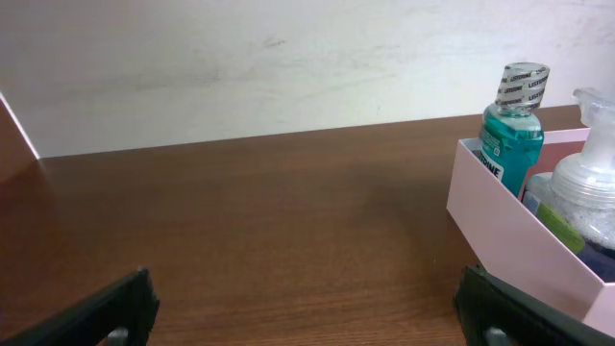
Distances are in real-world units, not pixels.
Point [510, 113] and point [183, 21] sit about 49.7 centimeters from each other.
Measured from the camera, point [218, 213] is 40.9 centimeters away.
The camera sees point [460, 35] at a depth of 53.7 centimeters.
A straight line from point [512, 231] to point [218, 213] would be 32.4 centimeters long.
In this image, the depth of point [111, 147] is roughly 61.5 centimeters.
